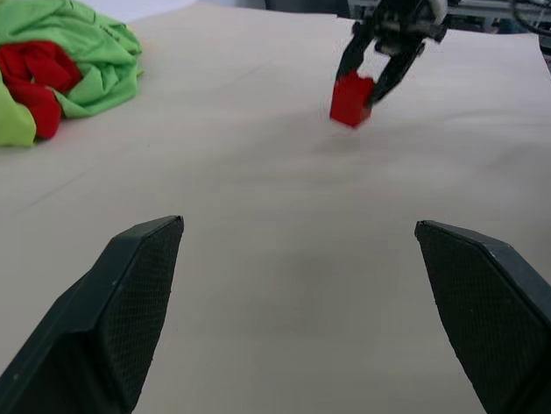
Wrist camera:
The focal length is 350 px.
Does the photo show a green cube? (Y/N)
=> N
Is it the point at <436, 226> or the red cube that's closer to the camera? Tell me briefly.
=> Closer: the point at <436, 226>
